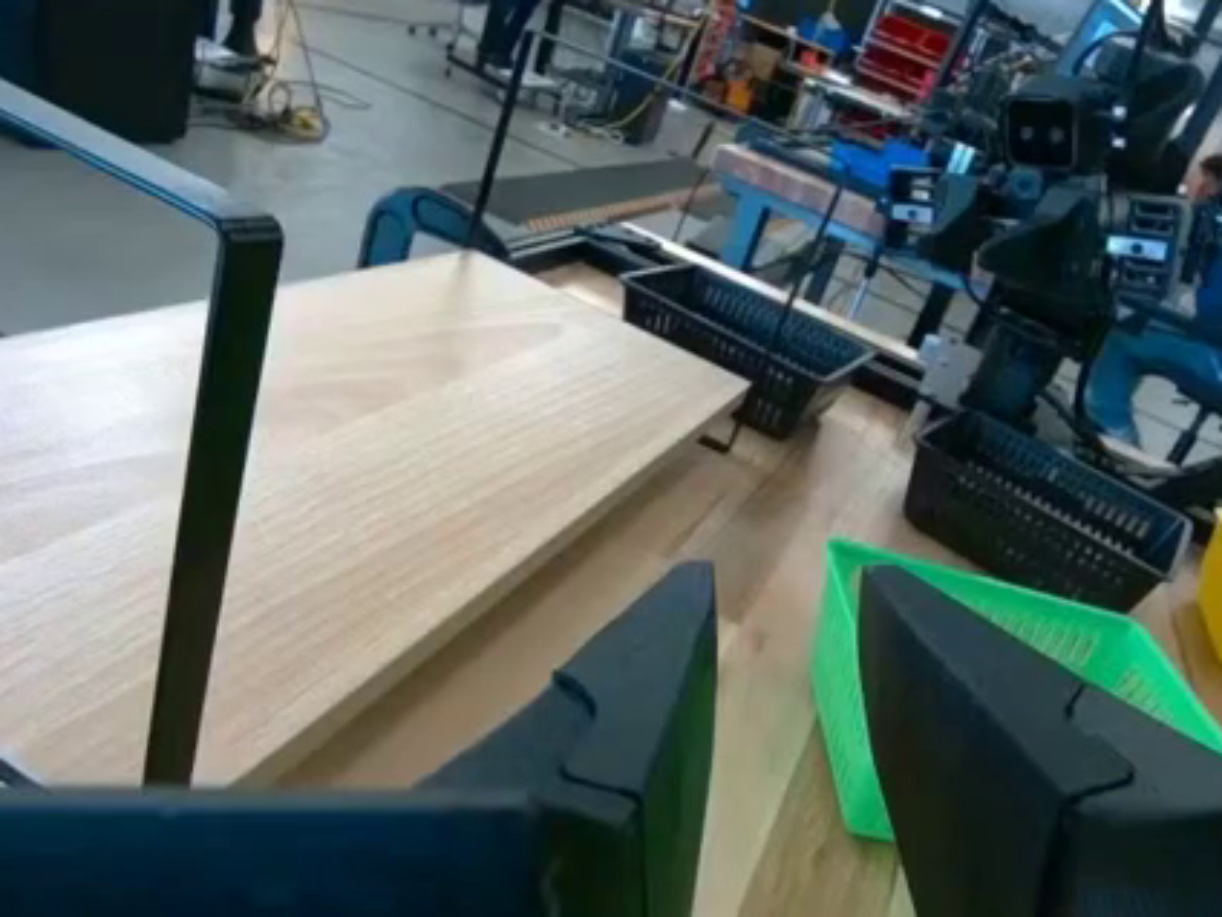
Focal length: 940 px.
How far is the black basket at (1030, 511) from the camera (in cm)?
49.2
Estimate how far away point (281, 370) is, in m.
0.36
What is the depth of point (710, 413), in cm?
46.1
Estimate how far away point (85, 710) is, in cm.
20.7
